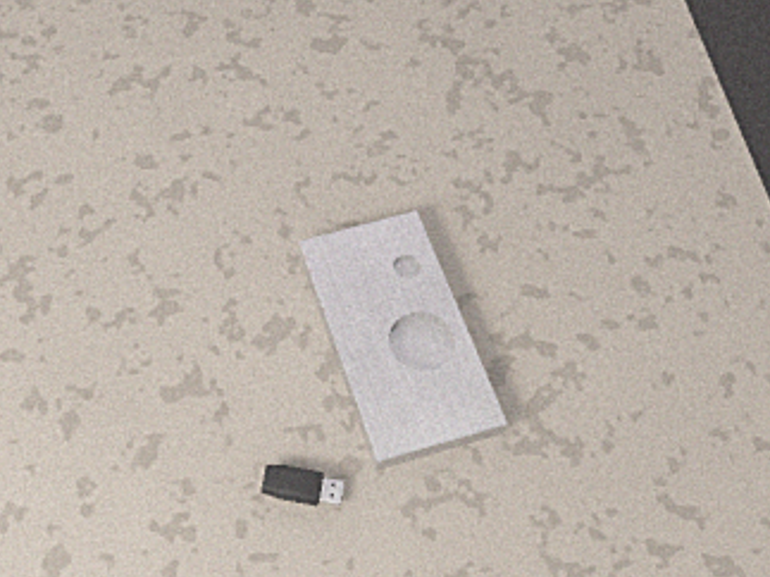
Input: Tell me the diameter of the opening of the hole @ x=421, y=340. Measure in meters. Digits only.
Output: 0.022
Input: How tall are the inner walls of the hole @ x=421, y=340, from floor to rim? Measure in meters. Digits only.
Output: 0.006
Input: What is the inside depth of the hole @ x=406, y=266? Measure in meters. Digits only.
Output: 0.004
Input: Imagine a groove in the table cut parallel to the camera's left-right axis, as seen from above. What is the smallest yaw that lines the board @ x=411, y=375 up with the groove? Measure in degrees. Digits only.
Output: 71
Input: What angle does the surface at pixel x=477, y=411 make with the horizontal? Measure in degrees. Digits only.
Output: 0
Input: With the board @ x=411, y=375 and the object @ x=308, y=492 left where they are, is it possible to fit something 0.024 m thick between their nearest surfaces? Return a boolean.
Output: False
